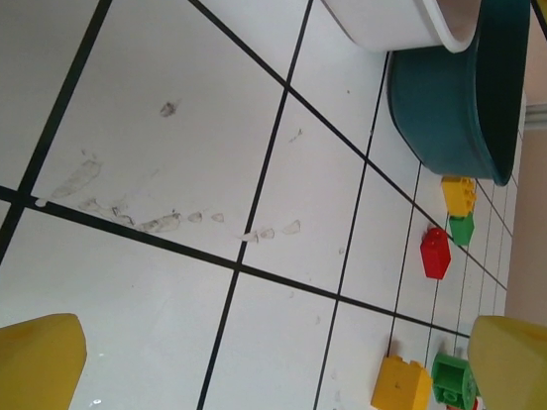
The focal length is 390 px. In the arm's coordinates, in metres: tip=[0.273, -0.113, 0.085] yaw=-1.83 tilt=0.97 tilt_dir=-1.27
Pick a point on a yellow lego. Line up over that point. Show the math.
Yellow lego: at (401, 389)
Going straight down, the gripper lands at: (113, 283)
Offset right in the picture ~ 0.219 m
Offset up in the picture ~ -0.120 m
Picture right, in the arm's axes = (cos(yaw), sin(yaw)) = (cos(-1.83), sin(-1.83)) = (-0.256, -0.967)
Picture up, in the arm's axes = (-sin(yaw), cos(yaw)) = (0.967, -0.256)
Move = offset right * picture right + offset up * picture up = 0.219 * (-0.256, -0.967) + (-0.120) * (0.967, -0.256) = (-0.172, -0.181) m
New position = tip + move = (0.273, -0.113) + (-0.172, -0.181) = (0.101, -0.294) m
Distance to move = sqrt((-0.172)**2 + (-0.181)**2) = 0.250 m
Lined up before the move (within 0.02 m)? 0.250 >= 0.02, so no
